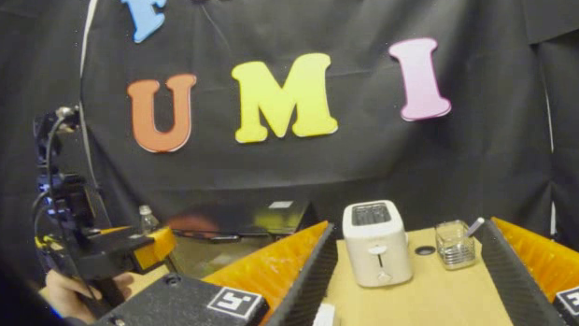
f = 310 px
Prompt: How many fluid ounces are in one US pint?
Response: There are 16 US fluid ounces in one US pint.

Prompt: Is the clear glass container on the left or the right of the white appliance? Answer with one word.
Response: Right

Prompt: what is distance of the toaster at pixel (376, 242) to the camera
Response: From where the picture was taken, the toaster at pixel (376, 242) is about 59.6 centimetres away.

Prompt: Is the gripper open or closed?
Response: The gripper is open, with its two jaws spread well apart.

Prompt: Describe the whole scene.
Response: A wooden table stands in front of a black cloth backdrop decorated with large colorful letters. A white appliance and a small clear glass container sit on the table between two orange and black gripper jaws. On the left, a hand is near another black and yellow device.

